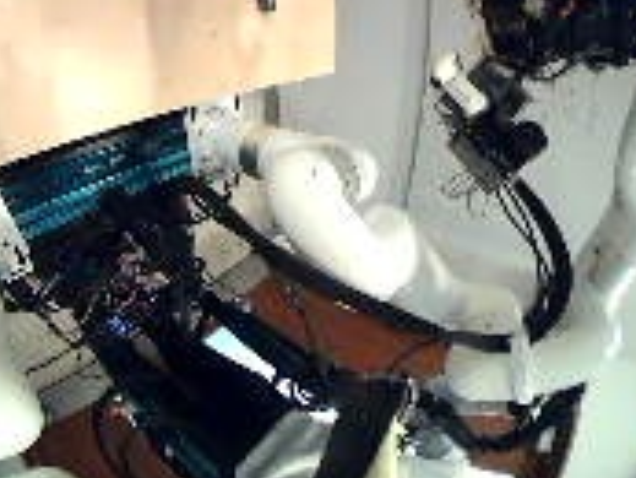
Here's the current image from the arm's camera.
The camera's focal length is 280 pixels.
Nearer to camera: the point at [457, 222], or the point at [340, 9]?
point at [340, 9]
From the camera, how far is the point at [439, 284] (centimetres)? Digits only.
31.1
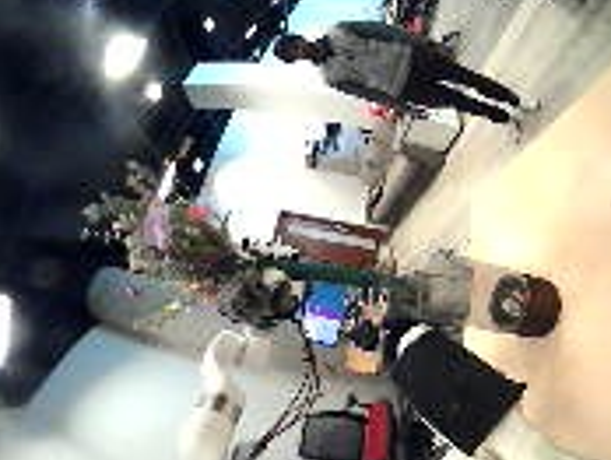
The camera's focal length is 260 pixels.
Nearer to camera: the point at [342, 272], or the point at [409, 138]?
point at [342, 272]
From the camera, how far is the point at [110, 366] (centimetres)? Digits only.
184.7
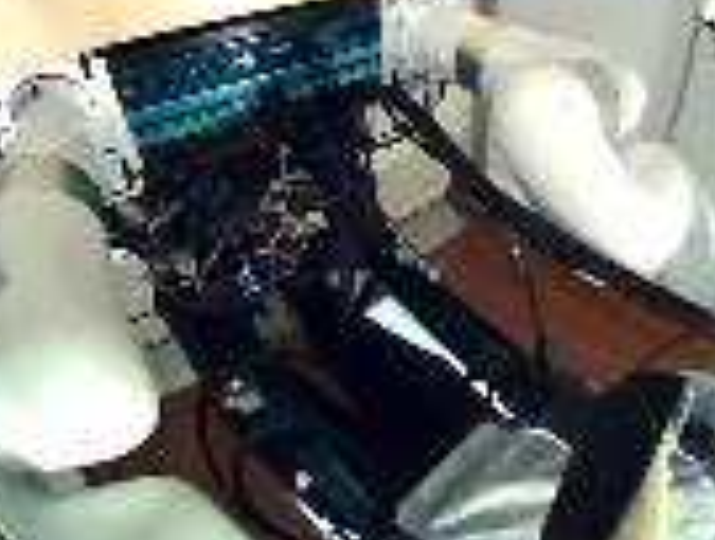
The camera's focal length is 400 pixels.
Nearer to camera: the point at [383, 177], or the point at [585, 60]?
point at [585, 60]
From the camera, how far is the point at [669, 108] (centimetres)? Digits only.
91.8
